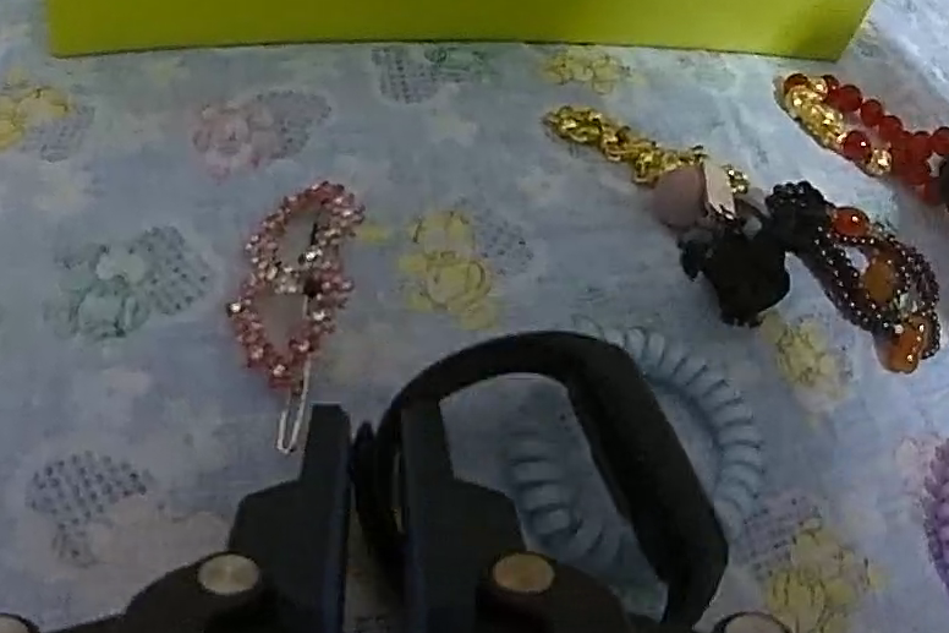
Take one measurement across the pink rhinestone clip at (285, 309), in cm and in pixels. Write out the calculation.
Real size ≈ 2.1 cm
Edge pixels: (234, 294), (334, 323)
Size in pixels = √((334 − 234)² + (323 − 294)²) = 104 px
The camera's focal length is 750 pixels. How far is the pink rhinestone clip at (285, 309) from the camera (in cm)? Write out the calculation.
Depth = focal length × real size ÷ size in pixels = 750 × 2.1 ÷ 104 = 15.1 cm
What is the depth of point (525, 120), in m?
0.19
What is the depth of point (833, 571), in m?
0.12
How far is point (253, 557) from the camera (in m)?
0.08
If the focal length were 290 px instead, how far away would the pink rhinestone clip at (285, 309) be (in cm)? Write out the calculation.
Depth = focal length × real size ÷ size in pixels = 290 × 2.1 ÷ 104 = 5.9 cm
